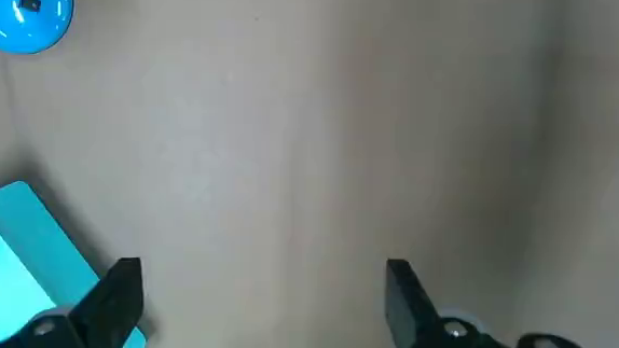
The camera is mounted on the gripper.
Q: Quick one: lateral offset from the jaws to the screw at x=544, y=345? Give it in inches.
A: 2.5 inches right.
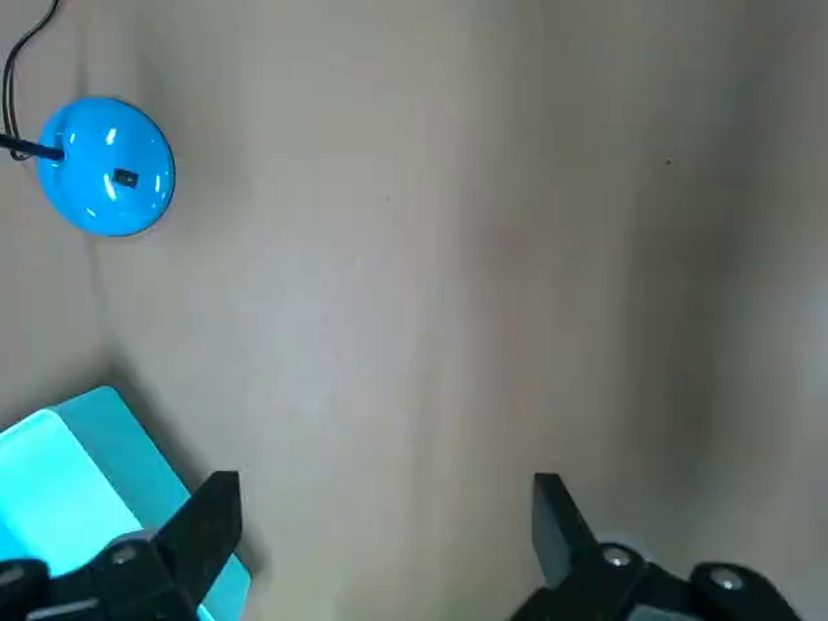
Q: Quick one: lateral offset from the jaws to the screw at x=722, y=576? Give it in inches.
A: 2.5 inches right.
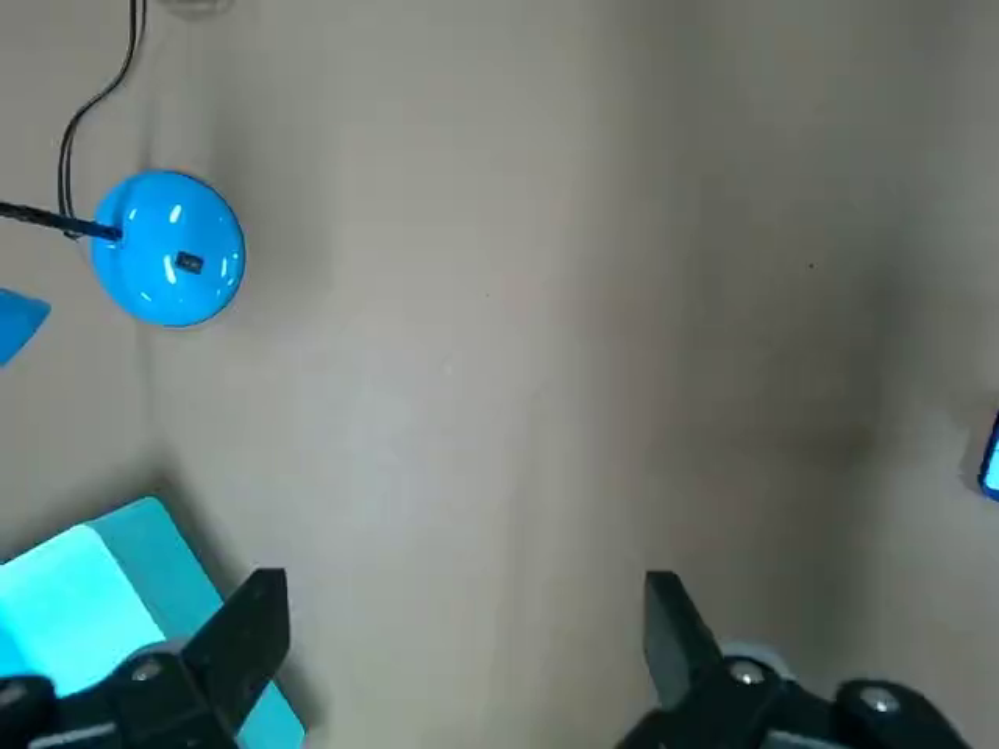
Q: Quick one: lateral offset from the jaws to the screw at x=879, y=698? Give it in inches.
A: 2.6 inches right.
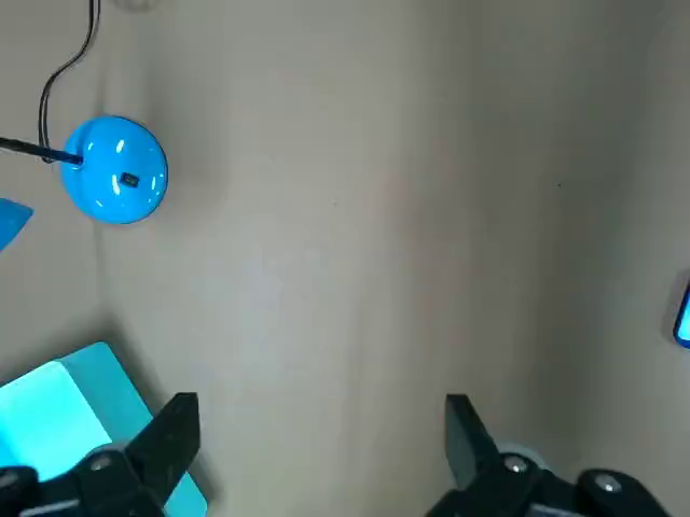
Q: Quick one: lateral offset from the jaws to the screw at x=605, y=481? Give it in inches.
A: 2.5 inches right.
